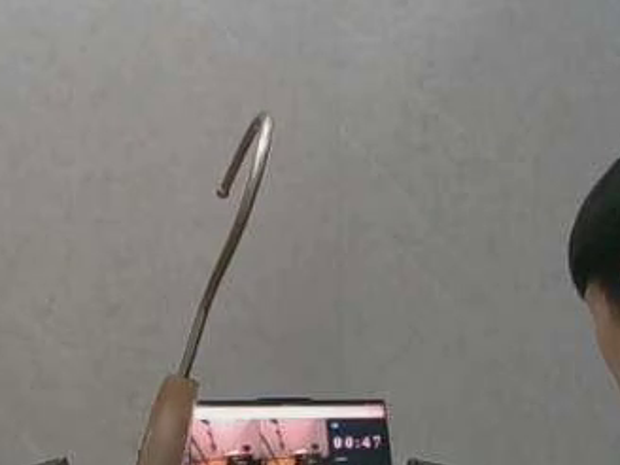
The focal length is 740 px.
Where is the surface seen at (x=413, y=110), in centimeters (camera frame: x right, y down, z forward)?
(19.0, -22.9, 147.9)

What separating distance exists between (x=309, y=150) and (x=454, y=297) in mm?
389

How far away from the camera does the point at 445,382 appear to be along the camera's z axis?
141.0 centimetres

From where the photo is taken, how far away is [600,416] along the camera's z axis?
1.47 meters

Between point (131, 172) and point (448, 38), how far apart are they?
666 millimetres

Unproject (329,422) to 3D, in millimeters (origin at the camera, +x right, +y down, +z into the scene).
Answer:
(31, 305, 1183)

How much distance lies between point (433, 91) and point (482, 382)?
561mm

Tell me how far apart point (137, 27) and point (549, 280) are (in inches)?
35.97

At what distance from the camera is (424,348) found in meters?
1.41

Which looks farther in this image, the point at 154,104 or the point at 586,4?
the point at 586,4

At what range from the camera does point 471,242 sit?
146.4 cm

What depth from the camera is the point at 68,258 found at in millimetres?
1291

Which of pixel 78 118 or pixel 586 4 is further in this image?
pixel 586 4

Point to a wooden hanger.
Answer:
[159,454]

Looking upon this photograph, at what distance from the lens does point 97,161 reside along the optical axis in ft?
4.36

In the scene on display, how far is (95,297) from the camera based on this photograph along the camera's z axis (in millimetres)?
1291

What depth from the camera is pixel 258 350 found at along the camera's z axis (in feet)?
4.40
